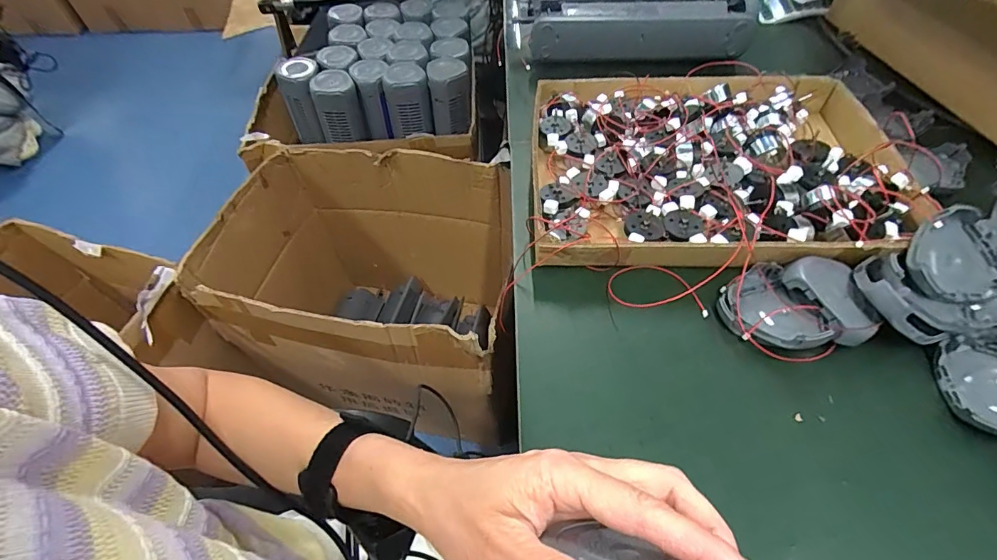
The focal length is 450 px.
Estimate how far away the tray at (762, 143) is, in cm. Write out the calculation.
Endpoints: (533, 209), (936, 201)
Actual size ≈ 43.8 cm
Size in pixels = √((936 - 533)² + (209 - 201)²) = 403 px
Depth = focal length · actual size / size in pixels = 450 · 43.8 / 403 = 48.9 cm
